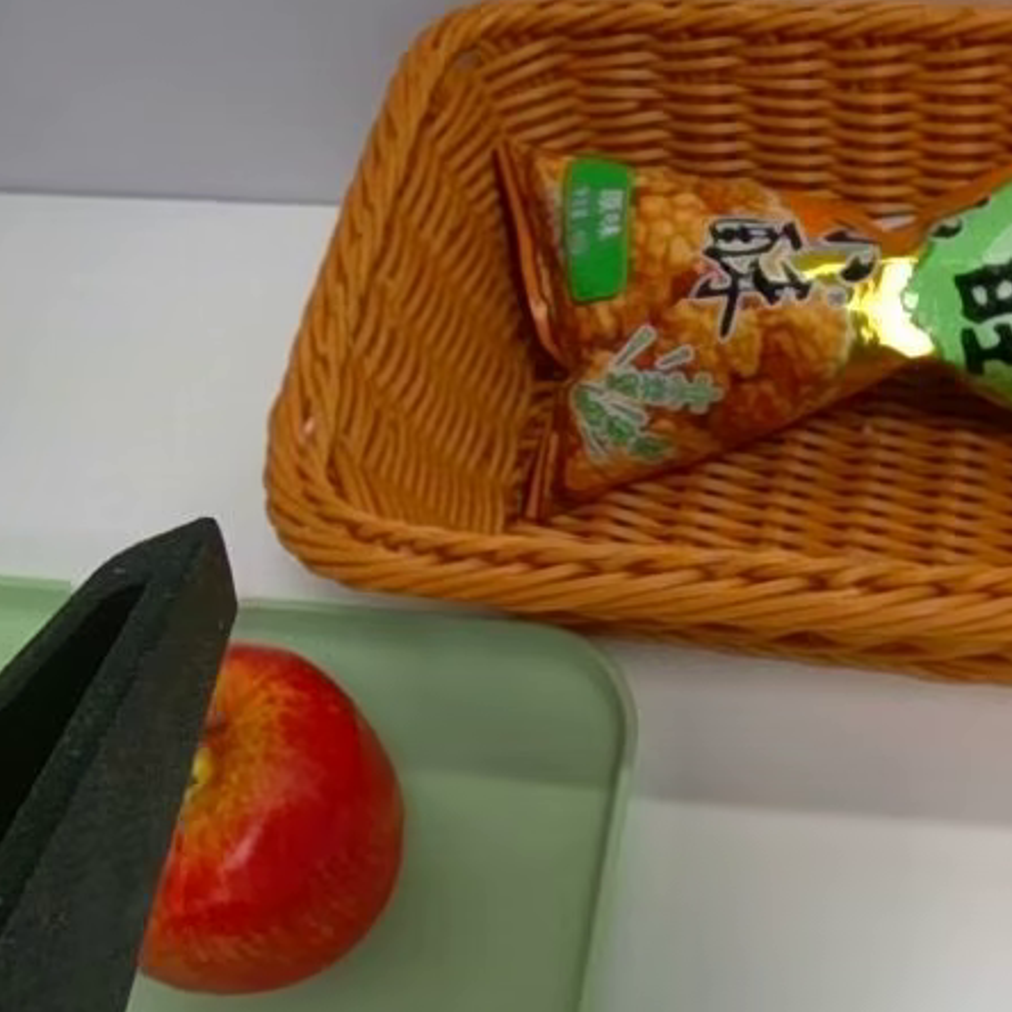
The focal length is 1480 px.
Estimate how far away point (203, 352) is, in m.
0.476
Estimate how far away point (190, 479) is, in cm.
44.9
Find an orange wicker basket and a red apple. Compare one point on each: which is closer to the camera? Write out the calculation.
Orange wicker basket: pixel (901, 92), depth ≈ 41.0 cm
Red apple: pixel (283, 851), depth ≈ 31.3 cm
Depths: 31.3 < 41.0
Closer to the camera: red apple
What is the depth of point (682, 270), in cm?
37.0
